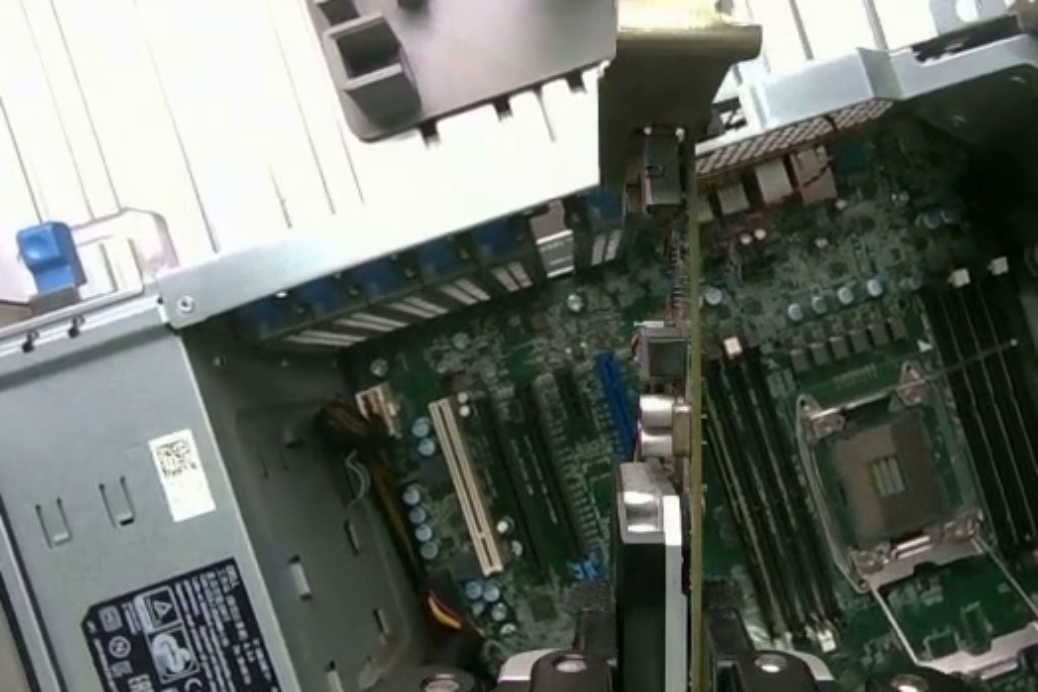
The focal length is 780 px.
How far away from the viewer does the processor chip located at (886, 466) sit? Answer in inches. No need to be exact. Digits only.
15

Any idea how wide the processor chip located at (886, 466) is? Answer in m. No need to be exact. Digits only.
0.05

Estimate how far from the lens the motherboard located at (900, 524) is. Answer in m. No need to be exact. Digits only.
0.39

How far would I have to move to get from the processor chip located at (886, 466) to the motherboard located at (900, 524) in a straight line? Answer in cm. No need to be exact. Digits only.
3

